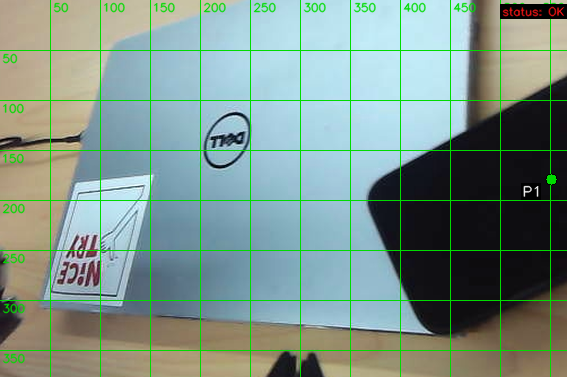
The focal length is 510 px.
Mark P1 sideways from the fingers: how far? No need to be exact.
right 9 centimeters
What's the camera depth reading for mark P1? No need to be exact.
22 centimeters
